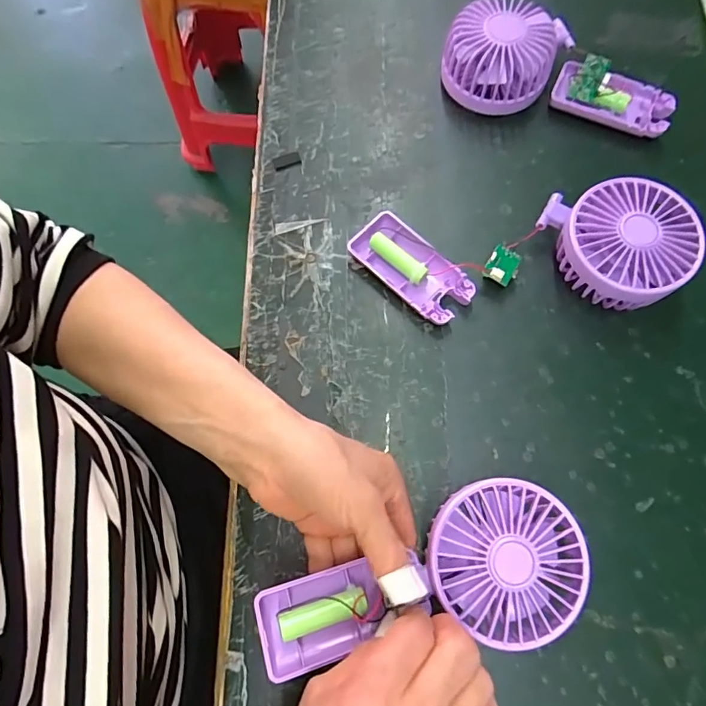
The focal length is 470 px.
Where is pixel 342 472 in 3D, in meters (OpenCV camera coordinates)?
(-0.005, 0.062, 0.240)

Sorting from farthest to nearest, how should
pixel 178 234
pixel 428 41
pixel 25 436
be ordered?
pixel 178 234 → pixel 428 41 → pixel 25 436

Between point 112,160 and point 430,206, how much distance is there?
1.264 meters

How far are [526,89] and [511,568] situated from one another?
0.355 metres

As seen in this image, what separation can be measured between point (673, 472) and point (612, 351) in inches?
3.50

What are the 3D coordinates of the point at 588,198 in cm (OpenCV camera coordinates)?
(16.3, -10.7, 32.2)

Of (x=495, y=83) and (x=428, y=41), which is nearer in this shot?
(x=495, y=83)

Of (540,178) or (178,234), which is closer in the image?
(540,178)

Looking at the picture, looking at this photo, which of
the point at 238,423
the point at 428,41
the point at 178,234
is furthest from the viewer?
the point at 178,234

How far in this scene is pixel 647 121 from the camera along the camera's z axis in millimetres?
379

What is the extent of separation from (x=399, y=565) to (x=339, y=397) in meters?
0.125

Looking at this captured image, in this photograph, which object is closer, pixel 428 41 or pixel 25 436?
pixel 25 436

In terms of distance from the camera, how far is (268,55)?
43.1 centimetres

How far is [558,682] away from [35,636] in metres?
0.273

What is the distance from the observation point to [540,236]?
1.170 ft

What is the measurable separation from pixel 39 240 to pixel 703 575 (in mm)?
449

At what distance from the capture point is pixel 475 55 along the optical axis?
1.214ft

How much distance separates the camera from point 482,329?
33.8 centimetres

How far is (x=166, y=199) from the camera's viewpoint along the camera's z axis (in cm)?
125.2

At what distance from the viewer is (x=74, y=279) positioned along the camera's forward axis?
28.9 centimetres

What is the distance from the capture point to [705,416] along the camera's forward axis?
0.313m

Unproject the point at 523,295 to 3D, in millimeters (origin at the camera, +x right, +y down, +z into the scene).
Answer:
(127, -42, 346)

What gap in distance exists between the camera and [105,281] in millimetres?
296
